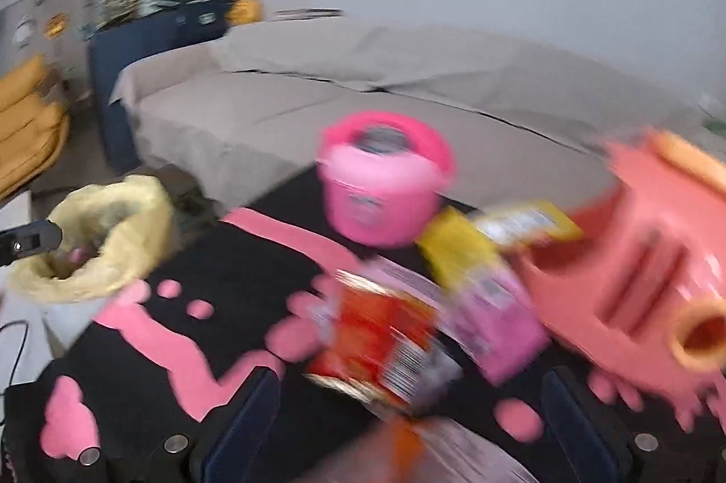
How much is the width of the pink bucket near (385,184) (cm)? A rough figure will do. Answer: 13
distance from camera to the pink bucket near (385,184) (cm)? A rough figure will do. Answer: 28
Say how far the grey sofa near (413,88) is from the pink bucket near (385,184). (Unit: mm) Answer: 968
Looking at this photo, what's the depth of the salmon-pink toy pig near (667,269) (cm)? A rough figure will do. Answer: 17
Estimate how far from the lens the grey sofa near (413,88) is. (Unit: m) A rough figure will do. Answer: 1.07
